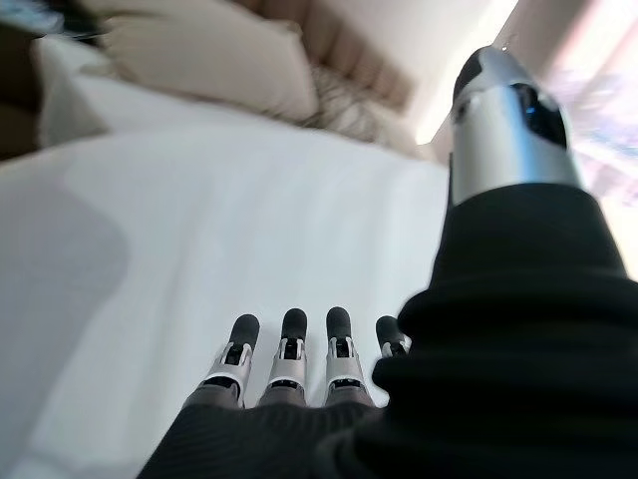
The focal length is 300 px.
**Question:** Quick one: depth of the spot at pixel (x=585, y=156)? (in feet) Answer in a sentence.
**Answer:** The depth of the spot at pixel (x=585, y=156) is 6.9ft.

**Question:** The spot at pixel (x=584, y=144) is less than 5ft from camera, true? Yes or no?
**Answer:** No

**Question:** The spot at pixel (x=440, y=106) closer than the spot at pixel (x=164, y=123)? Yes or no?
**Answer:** No

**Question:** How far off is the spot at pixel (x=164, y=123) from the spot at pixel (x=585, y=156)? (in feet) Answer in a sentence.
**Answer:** The spot at pixel (x=585, y=156) and the spot at pixel (x=164, y=123) are 8.7ft apart.

